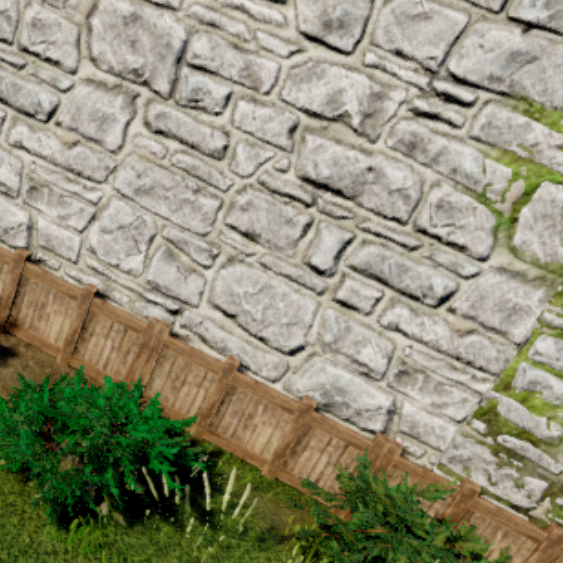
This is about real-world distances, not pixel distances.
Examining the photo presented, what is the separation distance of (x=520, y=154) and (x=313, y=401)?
3.31m

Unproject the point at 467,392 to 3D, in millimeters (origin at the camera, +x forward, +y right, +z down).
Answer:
(6835, 1995, 1261)

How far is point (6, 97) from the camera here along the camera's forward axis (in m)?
6.91

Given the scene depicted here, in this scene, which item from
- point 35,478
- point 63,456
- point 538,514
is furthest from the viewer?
point 538,514

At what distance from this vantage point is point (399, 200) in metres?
6.55

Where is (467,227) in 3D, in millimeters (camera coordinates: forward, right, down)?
(6522, 1846, -517)

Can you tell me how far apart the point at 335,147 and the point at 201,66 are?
5.58 ft

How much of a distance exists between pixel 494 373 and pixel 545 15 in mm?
3499

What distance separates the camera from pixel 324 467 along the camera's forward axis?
7045 mm

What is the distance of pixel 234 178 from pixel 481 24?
2747mm

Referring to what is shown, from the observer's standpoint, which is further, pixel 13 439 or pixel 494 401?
pixel 494 401

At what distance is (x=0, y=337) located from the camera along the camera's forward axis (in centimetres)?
714

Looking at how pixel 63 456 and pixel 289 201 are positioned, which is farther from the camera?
pixel 289 201

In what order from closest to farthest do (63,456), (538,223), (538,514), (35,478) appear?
(63,456) → (35,478) → (538,223) → (538,514)

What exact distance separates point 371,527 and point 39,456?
3234 millimetres

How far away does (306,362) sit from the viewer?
276 inches

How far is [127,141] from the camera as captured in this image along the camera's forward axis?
6.82 metres

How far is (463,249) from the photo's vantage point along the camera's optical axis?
6.56 m

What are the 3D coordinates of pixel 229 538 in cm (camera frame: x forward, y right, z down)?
(574, -54, 263)

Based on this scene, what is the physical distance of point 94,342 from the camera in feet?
23.5

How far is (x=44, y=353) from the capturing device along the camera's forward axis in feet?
23.9

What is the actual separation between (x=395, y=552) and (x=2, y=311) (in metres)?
5.45
